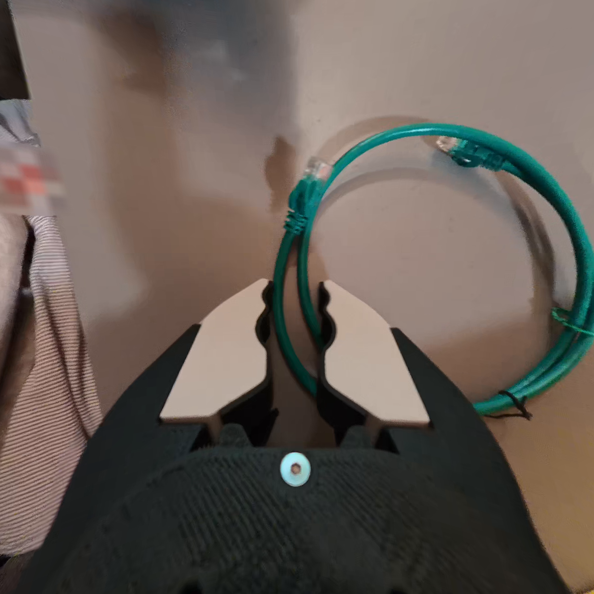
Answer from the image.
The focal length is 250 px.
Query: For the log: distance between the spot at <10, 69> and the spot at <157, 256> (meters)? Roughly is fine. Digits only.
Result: 1.59
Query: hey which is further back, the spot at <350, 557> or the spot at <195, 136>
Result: spot at <195, 136>
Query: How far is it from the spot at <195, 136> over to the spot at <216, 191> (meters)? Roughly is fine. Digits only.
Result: 0.04
